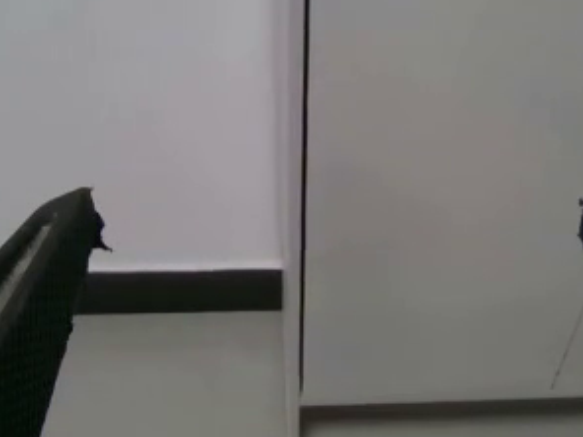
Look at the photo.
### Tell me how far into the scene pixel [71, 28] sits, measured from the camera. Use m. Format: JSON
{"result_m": 0.565}

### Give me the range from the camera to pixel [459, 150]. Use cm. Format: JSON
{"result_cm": 38.9}

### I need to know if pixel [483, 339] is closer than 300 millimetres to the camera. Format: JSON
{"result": false}

